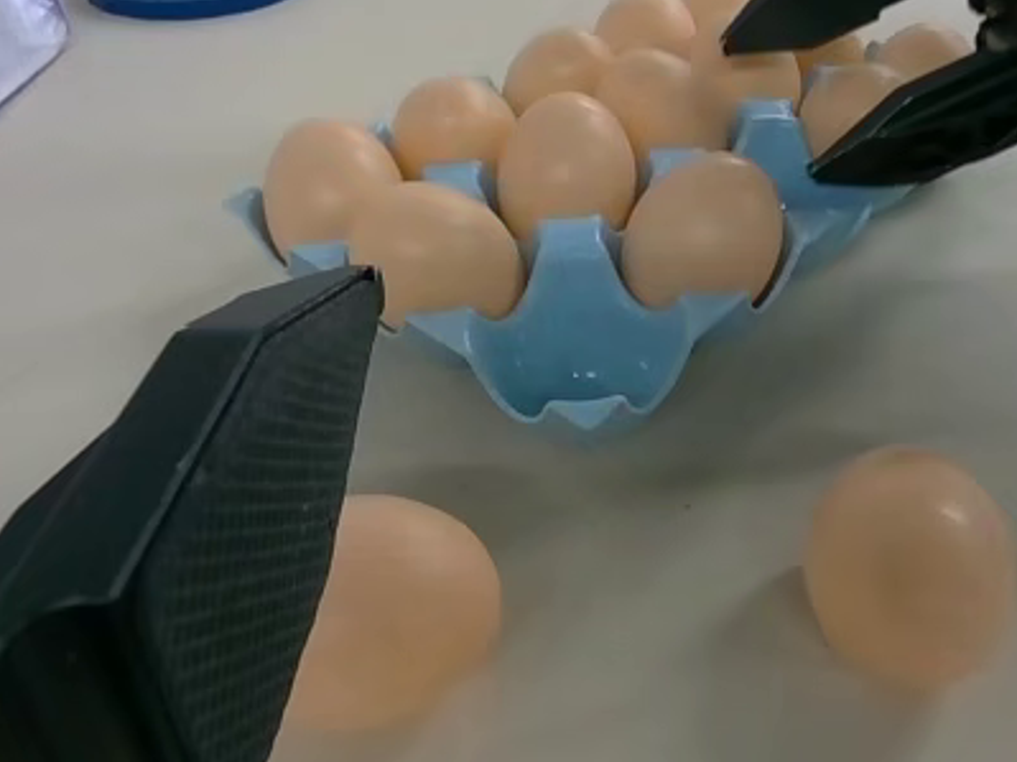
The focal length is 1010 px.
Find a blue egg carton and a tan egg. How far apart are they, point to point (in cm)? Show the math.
Blue egg carton: pixel (584, 360), depth ≈ 23.9 cm
Tan egg: pixel (432, 640), depth ≈ 16.8 cm
Offset in the image plane ≈ 4.5 cm
Depth offset = 23.9 - 16.8 = 7.1 cm
Total distance = √(offset in the image plane² + depth offset²) = √(4.5² + 7.1²) = 8.4 cm
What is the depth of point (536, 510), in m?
0.239
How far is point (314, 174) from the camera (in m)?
0.272
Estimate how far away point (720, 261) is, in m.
0.248
